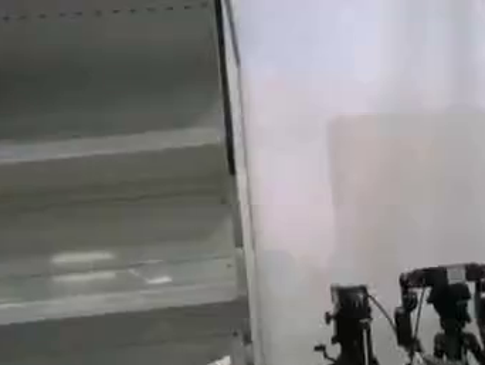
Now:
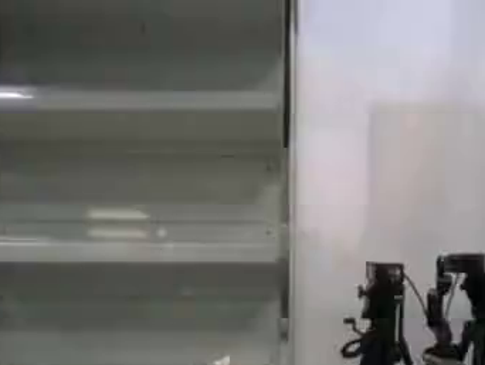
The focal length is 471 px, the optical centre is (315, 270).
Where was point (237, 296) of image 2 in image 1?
[204, 335]
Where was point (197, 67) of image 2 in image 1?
[140, 107]
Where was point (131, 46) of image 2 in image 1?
[69, 92]
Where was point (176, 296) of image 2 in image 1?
[140, 342]
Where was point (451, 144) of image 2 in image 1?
[403, 158]
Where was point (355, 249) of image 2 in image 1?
[319, 273]
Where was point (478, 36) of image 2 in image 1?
[417, 51]
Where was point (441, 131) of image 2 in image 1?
[392, 147]
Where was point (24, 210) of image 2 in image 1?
out of view
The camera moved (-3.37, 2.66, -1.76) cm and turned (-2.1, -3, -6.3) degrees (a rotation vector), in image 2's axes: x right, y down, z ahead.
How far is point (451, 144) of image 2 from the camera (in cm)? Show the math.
Match in image 1: (403, 158)
Lens distortion: small
With the camera's turn undone = (403, 158) rotated by (2.1, 3, 6.3) degrees = (443, 150)
Shift in x = 443 − 451 = -8 px, too small to triangulate
Estimated depth ≈ 162.5 cm
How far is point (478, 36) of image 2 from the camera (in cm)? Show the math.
Match in image 1: (417, 51)
Lens distortion: small
With the camera's turn undone = (417, 51) rotated by (2.1, 3, 6.3) degrees = (470, 41)
Shift in x = 470 − 478 = -8 px, too small to triangulate
Estimated depth ≈ 163.0 cm
